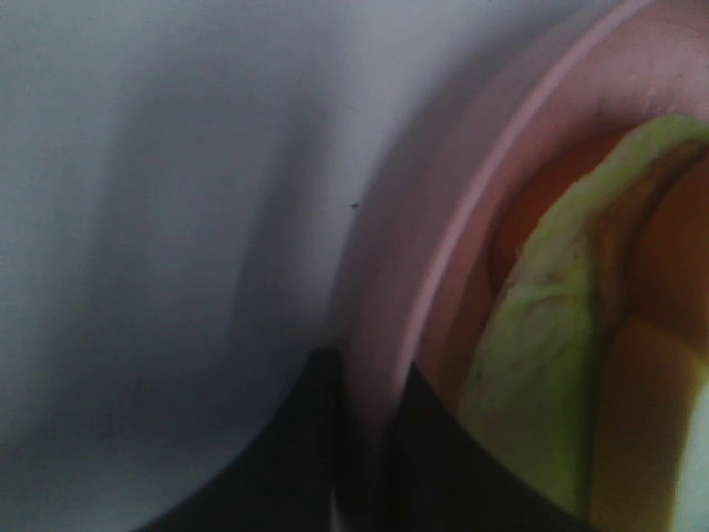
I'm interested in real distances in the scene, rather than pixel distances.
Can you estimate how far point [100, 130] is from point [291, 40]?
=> 4.2 cm
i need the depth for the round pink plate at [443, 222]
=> 8.7 cm
